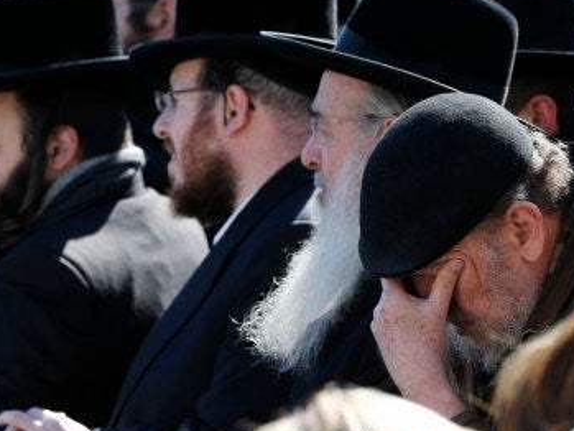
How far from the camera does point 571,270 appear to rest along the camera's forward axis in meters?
8.10

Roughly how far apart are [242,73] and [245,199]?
48cm

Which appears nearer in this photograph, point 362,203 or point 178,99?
point 362,203

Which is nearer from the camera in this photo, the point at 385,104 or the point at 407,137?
the point at 407,137

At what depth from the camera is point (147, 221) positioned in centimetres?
1176

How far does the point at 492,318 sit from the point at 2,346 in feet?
10.2

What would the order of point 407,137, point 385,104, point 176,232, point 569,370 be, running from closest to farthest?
point 569,370 → point 407,137 → point 385,104 → point 176,232

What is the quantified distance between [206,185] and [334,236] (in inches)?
70.5

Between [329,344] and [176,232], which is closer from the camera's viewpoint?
[329,344]

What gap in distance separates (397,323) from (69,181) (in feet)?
12.9

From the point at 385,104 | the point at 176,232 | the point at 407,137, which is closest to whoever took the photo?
the point at 407,137

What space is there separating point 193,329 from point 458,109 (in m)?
2.07

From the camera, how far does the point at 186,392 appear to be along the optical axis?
982 centimetres

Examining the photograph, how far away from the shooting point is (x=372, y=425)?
15.7 feet

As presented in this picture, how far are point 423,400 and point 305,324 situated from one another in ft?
4.09

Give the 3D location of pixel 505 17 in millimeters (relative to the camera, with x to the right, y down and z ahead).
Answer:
(589, -533, 9830)

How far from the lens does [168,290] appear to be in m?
11.5

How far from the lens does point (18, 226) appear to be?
12.1 metres

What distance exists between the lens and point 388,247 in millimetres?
8045

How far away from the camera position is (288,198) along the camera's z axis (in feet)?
34.2

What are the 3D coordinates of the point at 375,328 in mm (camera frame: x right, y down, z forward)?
(199, 253, 8202)

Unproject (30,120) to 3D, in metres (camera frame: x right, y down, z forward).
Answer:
(-0.87, -0.32, 12.35)

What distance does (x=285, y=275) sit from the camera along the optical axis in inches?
384
